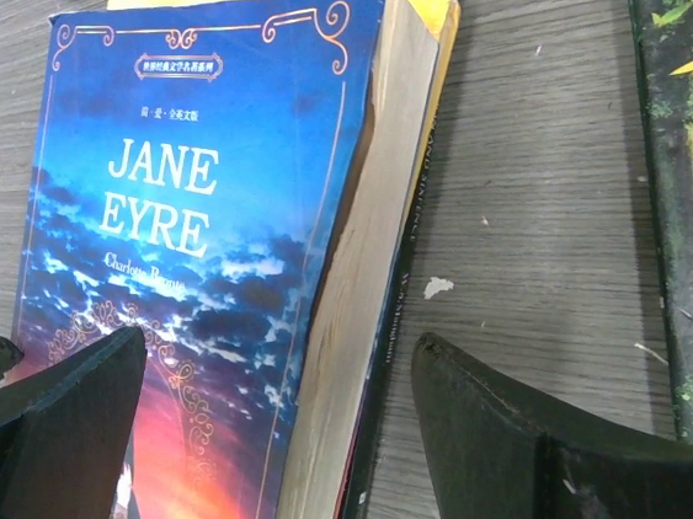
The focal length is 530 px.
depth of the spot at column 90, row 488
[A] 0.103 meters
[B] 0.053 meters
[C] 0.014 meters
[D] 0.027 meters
A
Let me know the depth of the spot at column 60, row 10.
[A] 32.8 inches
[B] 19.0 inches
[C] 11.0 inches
C
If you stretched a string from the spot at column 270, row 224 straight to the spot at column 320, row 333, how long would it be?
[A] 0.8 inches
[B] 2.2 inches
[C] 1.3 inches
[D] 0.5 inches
C
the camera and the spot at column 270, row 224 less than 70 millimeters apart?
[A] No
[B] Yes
A
